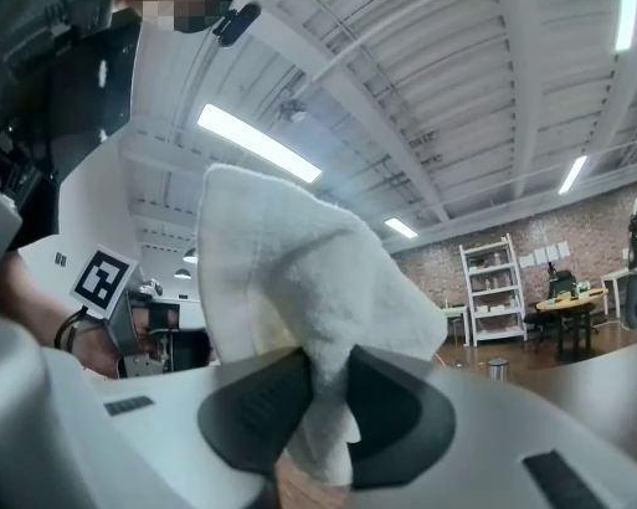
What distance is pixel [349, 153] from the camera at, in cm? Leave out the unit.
236.0
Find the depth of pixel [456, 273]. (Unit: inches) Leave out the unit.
151.8
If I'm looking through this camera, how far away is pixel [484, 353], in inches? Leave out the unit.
93.7
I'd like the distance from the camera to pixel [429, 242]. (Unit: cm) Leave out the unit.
443.6
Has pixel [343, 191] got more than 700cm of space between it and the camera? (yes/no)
no
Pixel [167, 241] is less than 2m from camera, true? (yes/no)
no
